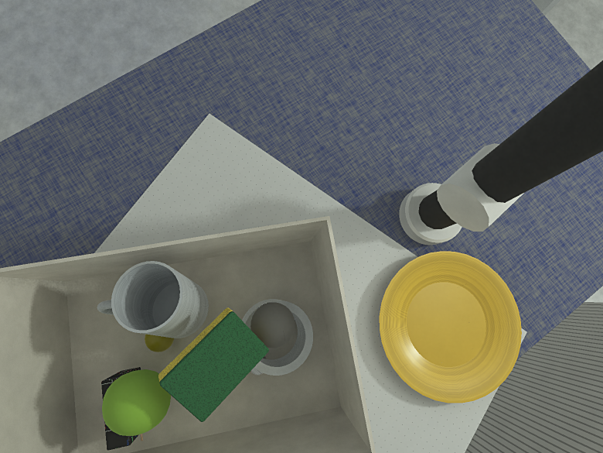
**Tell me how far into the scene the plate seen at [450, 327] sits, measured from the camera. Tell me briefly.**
Around 583mm.

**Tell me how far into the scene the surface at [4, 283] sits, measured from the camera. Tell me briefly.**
Around 415mm.

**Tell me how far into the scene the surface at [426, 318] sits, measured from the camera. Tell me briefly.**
Around 582mm.

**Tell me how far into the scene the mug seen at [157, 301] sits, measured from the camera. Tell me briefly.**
Around 520mm.

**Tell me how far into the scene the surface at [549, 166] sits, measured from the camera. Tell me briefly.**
Around 328mm.

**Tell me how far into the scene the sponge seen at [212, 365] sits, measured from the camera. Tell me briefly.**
Around 403mm.

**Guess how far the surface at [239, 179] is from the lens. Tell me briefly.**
Close to 601mm.

